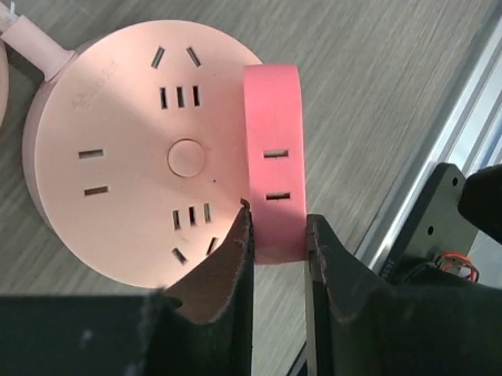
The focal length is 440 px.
**Question:** If the round pale pink socket is to end up where the plug is now, must it go left or right in the camera view?
**Answer:** Right

**Question:** If the round pale pink socket were pushed toward the left edge of the photo, would it get horizontally farther from the plug?
**Answer:** Yes

